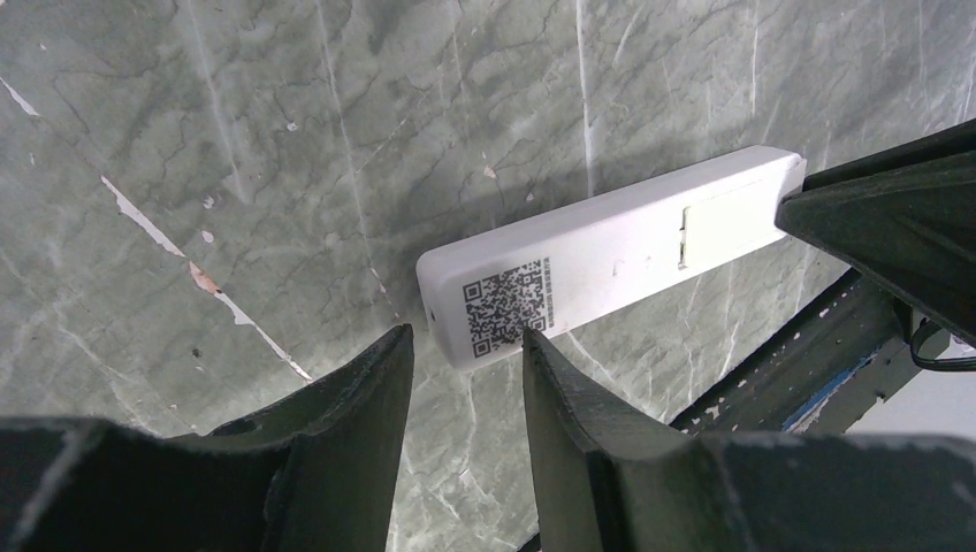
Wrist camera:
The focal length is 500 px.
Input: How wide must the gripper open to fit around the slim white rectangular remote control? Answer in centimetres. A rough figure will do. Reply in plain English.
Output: It measures about 4 centimeters.
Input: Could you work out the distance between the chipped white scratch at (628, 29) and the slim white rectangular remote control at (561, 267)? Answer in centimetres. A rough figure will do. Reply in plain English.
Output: It comes to 8 centimeters.
